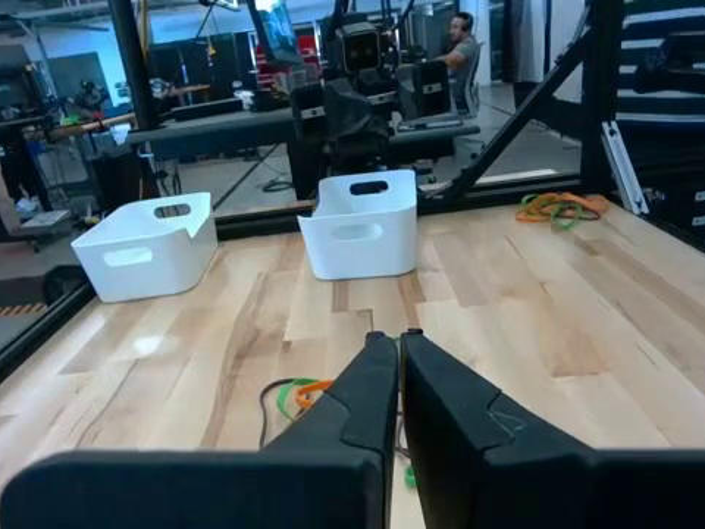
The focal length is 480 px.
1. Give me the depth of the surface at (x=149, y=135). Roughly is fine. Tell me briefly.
Close to 1049 mm.
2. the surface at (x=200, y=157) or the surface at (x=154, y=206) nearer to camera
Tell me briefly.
I'd say the surface at (x=154, y=206).
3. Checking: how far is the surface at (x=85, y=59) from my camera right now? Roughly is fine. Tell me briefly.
About 3995 mm from the camera.
